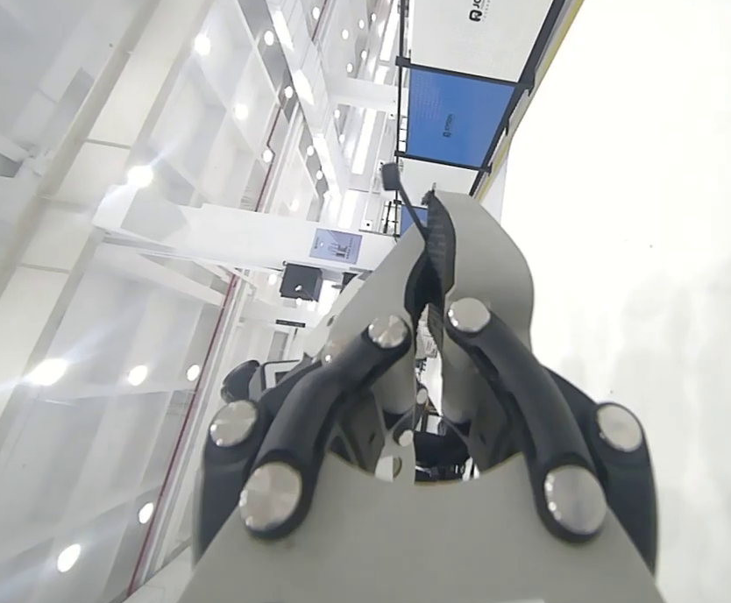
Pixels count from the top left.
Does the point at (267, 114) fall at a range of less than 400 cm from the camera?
No
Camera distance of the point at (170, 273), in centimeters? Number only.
647.4
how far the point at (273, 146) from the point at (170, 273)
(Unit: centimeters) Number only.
267.7
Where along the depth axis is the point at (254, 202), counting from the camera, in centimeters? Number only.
707.4
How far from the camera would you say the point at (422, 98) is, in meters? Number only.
2.907
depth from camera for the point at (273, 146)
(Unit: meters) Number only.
7.040
